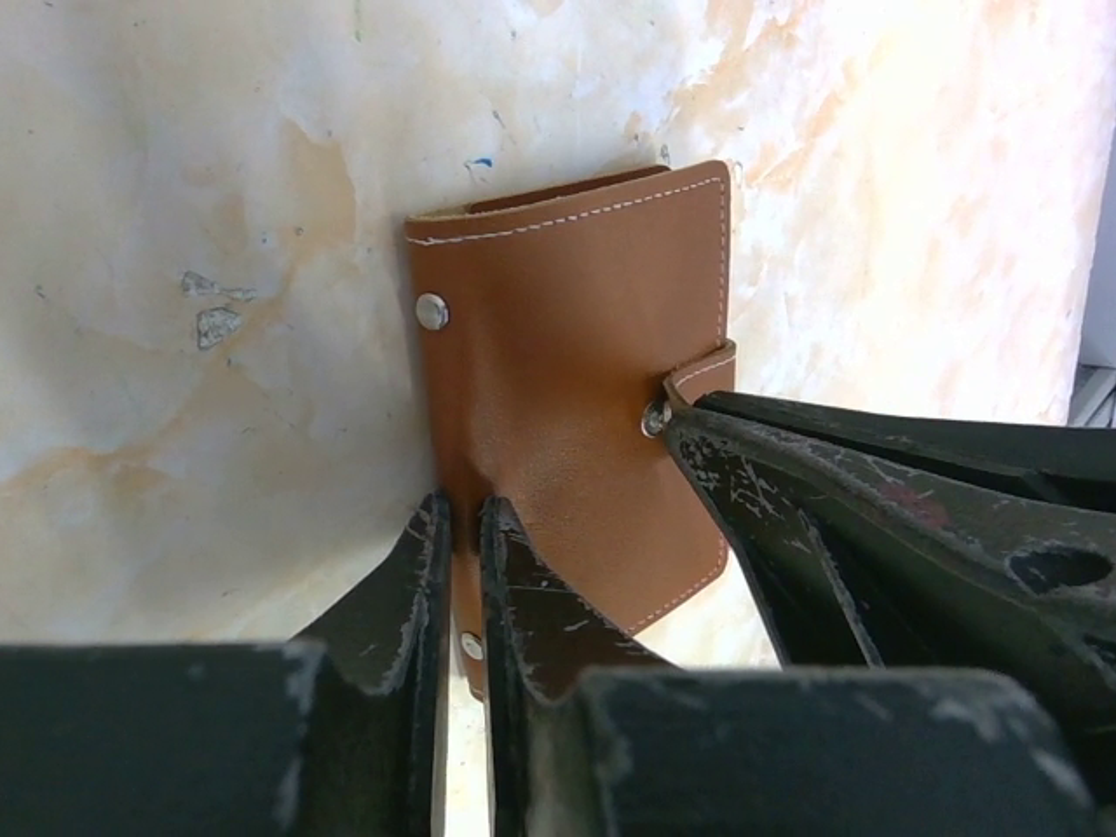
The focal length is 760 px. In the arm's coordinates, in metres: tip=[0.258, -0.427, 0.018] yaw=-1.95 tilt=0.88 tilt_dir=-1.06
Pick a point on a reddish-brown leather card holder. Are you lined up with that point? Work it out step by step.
Reddish-brown leather card holder: at (569, 274)
Going straight down, the gripper lands at: (442, 505)
Error right in the picture ≈ 0.020 m
Error up in the picture ≈ 0.047 m
Picture right, in the arm's axes = (cos(yaw), sin(yaw)) = (cos(-1.95), sin(-1.95)) = (-0.370, -0.929)
Picture up, in the arm's axes = (-sin(yaw), cos(yaw)) = (0.929, -0.370)
Move = error right * picture right + error up * picture up = 0.020 * (-0.370, -0.929) + 0.047 * (0.929, -0.370) = (0.036, -0.036) m
New position = tip + move = (0.258, -0.427) + (0.036, -0.036) = (0.294, -0.463) m
Length of the move = sqrt(0.036^2 + (-0.036)^2) = 0.051 m
Lined up (within 0.02 m)? 0.051 >= 0.02, so no
